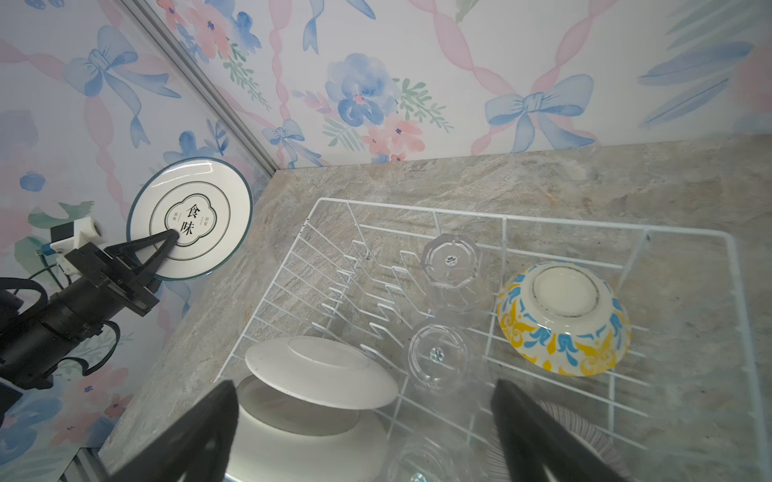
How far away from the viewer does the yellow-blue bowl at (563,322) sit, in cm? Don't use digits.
Twenty-six centimetres
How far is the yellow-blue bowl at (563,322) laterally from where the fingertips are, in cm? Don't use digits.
Nineteen centimetres to the right
